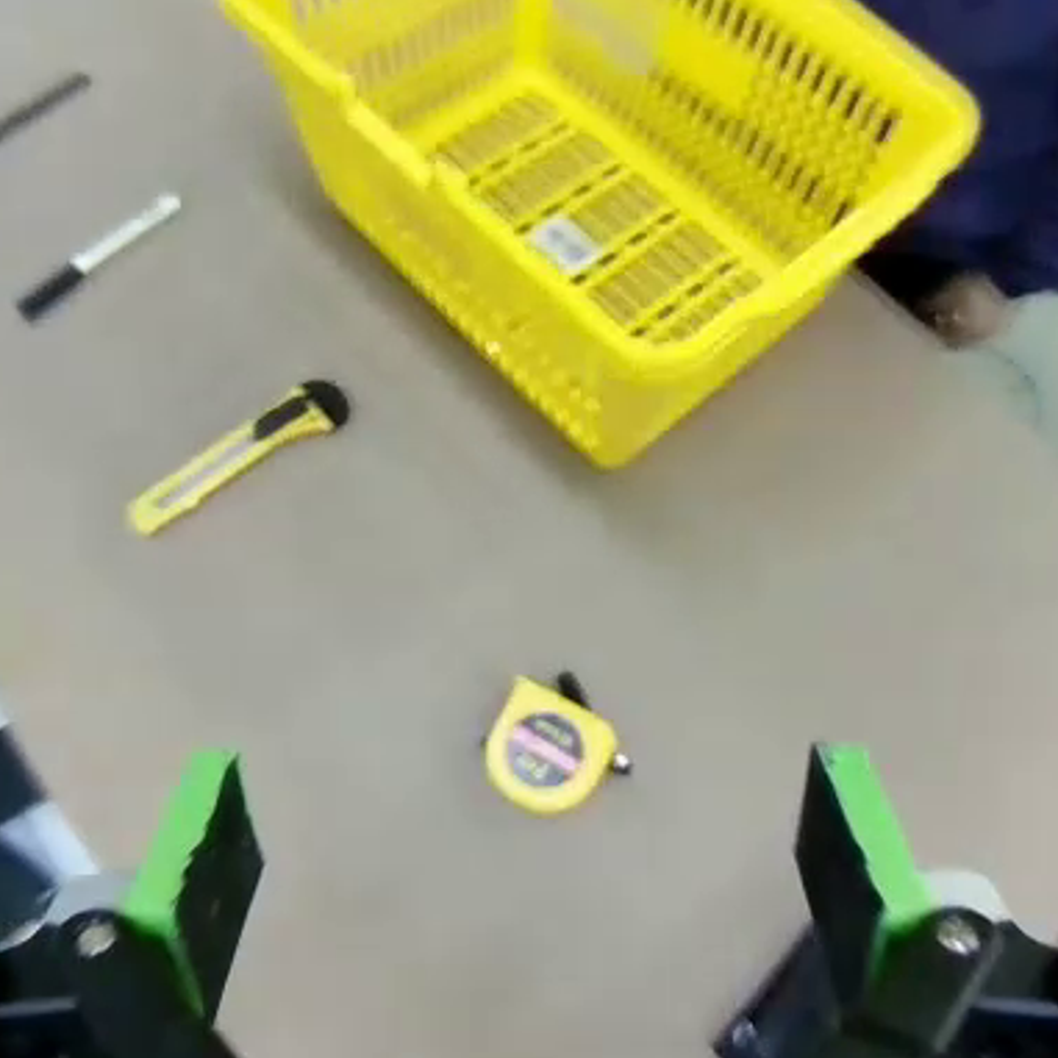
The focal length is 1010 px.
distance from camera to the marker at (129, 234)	25.5 in.
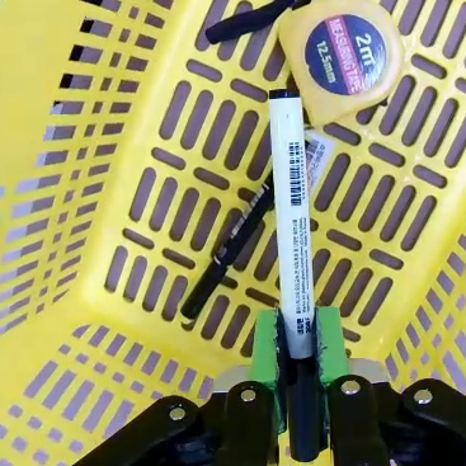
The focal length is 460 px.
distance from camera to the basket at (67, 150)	7.8 in.
